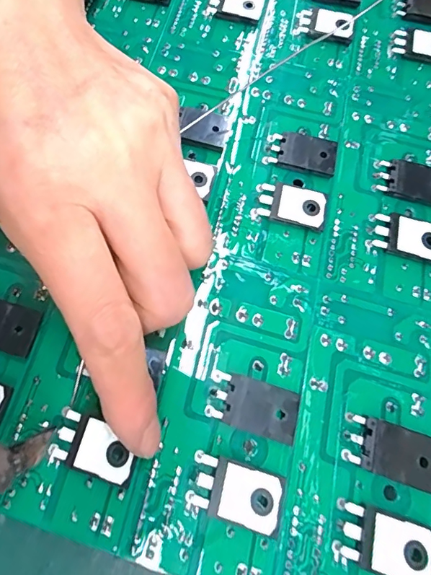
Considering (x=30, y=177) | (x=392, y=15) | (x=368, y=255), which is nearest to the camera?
(x=30, y=177)

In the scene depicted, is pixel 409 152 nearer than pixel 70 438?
No

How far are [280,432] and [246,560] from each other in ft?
0.11

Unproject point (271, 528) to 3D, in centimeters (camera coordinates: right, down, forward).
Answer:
(1.4, 6.4, 15.1)

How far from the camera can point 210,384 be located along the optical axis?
0.16 meters

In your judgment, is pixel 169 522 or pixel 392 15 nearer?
pixel 169 522

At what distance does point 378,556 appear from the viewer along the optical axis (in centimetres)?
15.4

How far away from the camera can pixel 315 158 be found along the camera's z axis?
177 mm

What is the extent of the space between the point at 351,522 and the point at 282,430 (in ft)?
0.10

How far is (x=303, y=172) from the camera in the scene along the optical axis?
0.584 feet

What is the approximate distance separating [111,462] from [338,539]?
0.07 m

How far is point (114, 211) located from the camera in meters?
0.12

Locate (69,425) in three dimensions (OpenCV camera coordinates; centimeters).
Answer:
(-4.7, 4.0, 15.2)

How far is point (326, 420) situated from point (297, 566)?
4.0cm

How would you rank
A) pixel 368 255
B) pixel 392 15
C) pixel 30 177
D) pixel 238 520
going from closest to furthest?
pixel 30 177, pixel 238 520, pixel 368 255, pixel 392 15

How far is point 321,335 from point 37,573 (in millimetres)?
125

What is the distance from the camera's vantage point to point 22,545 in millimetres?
176

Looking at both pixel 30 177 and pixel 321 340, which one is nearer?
pixel 30 177

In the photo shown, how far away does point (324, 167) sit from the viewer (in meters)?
0.18

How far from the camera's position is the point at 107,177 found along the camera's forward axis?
118 millimetres

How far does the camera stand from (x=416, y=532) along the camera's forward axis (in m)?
0.16

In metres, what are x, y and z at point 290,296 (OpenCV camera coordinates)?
(0.026, 0.000, 0.171)

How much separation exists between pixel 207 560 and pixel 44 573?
62 mm
